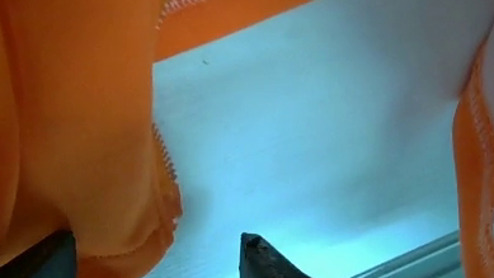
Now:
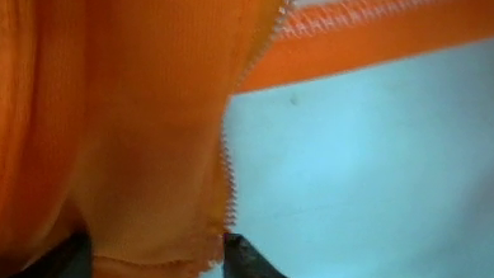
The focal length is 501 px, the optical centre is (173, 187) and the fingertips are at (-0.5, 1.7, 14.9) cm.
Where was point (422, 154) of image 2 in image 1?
[334, 90]
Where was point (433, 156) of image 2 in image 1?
[345, 90]
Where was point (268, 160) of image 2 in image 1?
[194, 119]
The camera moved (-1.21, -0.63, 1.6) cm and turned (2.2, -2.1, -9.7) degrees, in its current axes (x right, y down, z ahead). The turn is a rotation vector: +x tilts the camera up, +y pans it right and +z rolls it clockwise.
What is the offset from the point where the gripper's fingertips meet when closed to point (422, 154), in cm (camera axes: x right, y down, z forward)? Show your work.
In image 1: (334, 90)
Lens distortion: small
With the camera's turn undone = (334, 90) rotated by (-2.2, 2.1, 9.7) degrees = (366, 139)
Shift in x = 366 − 422 = -56 px
Pixels from centre = 366 − 173 = 193 px
Depth = (focal length × move right − pixels from centre × move ahead) ÷ shift = (501 × (-1.21) − 193 × 1.6) ÷ (-56) = (-606.21 − 308.8) ÷ (-56) = -915.01 ÷ (-56) = 16.3 cm
Right of the camera = (x − centre x) × depth ÷ focal length = (422 − 173) × 16.3 ÷ 501 = 8.1 cm
Down from the camera = (y − centre y) × depth ÷ focal length = (154 − 187) × 16.3 ÷ 501 = -1.1 cm
Offset = (right, down, depth) − fingertips = (8.1, -1.1, 16.3) − (-0.5, 1.7, 14.9) = (8.6, -2.8, 1.4) cm
Between the fingers? no
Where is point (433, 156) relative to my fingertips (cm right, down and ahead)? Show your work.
In image 1: (345, 90)
Lens distortion: small
With the camera's turn undone = (345, 90) rotated by (-2.2, 2.1, 9.7) degrees = (377, 141)
Shift in x = 377 − 433 = -56 px
Pixels from centre = 377 − 173 = 204 px
Depth = (focal length × move right − pixels from centre × move ahead) ÷ shift = (501 × (-1.21) − 204 × 1.6) ÷ (-56) = (-606.21 − 326.4) ÷ (-56) = -932.61 ÷ (-56) = 16.7 cm
Right of the camera = (x − centre x) × depth ÷ focal length = (433 − 173) × 16.7 ÷ 501 = 8.7 cm
Down from the camera = (y − centre y) × depth ÷ focal length = (156 − 187) × 16.7 ÷ 501 = -1.0 cm
Offset = (right, down, depth) − fingertips = (8.7, -1.0, 16.7) − (-0.5, 1.7, 14.9) = (9.2, -2.7, 1.8) cm
Between the fingers? no
